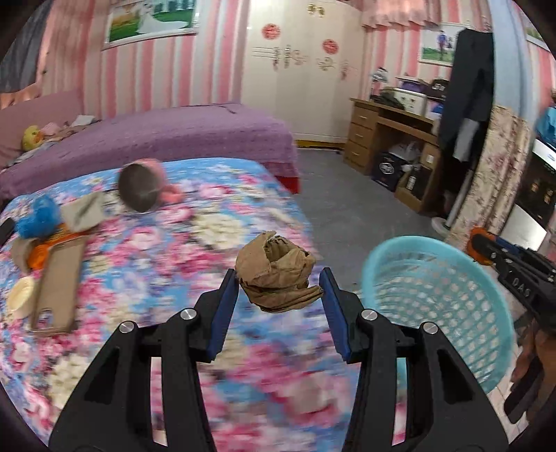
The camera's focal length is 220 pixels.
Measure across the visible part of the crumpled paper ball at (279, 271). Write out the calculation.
Physical size ≈ 4.2 cm
Edges: (244, 291), (311, 254)
Size in the image = √((311 − 244)² + (291 − 254)²) = 77 px
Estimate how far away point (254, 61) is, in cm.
180.7
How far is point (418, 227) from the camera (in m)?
1.28
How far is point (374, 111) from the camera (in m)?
1.68
